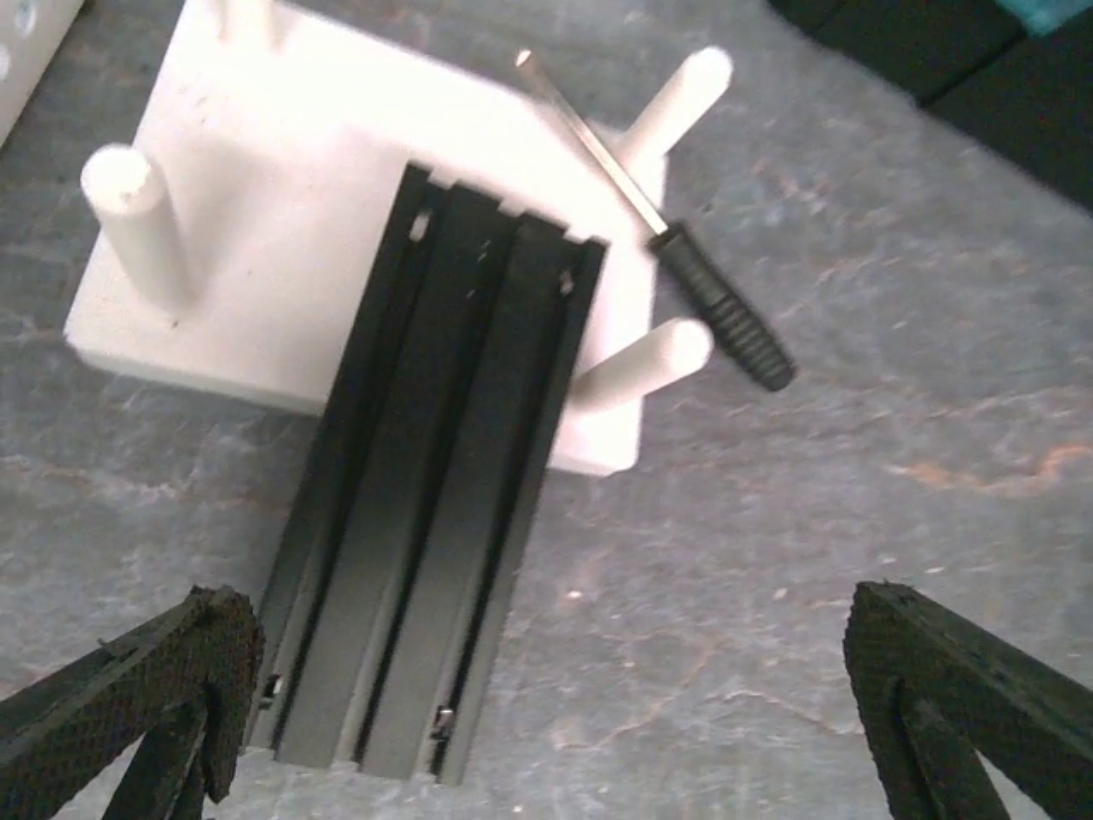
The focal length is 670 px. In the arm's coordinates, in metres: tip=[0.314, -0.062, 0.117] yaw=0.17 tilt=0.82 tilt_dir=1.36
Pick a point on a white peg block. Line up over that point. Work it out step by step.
White peg block: at (677, 349)
Where the gripper would land: (449, 639)
Gap right in the picture ≈ 0.043 m
Gap up in the picture ≈ 0.067 m
Picture right, in the arm's axes = (cos(yaw), sin(yaw)) = (cos(0.17), sin(0.17)) = (0.986, 0.169)
Picture up, in the arm's axes = (-sin(yaw), cos(yaw)) = (-0.169, 0.986)
Move = gap right × picture right + gap up × picture up = 0.043 × (0.986, 0.169) + 0.067 × (-0.169, 0.986) = (0.031, 0.073) m
Target = tip + move = (0.314, -0.062) + (0.031, 0.073) = (0.345, 0.011) m
Distance to move = √(0.031² + 0.073²) = 0.079 m
Lined up before the move (within 0.02 m)? 0.079 ≥ 0.02, so no
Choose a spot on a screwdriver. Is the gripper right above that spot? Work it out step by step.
Screwdriver: at (742, 333)
Where the gripper would land: (449, 639)
Gap right in the picture ≈ 0.106 m
Gap up in the picture ≈ 0.105 m
Picture right, in the arm's axes = (cos(yaw), sin(yaw)) = (cos(0.17), sin(0.17)) = (0.986, 0.169)
Picture up, in the arm's axes = (-sin(yaw), cos(yaw)) = (-0.169, 0.986)
Move = gap right × picture right + gap up × picture up = 0.106 × (0.986, 0.169) + 0.105 × (-0.169, 0.986) = (0.087, 0.121) m
Target = tip + move = (0.314, -0.062) + (0.087, 0.121) = (0.401, 0.059) m
Distance to move = √(0.087² + 0.121²) = 0.149 m
Lined up (within 0.02 m)? 0.149 ≥ 0.02, so no
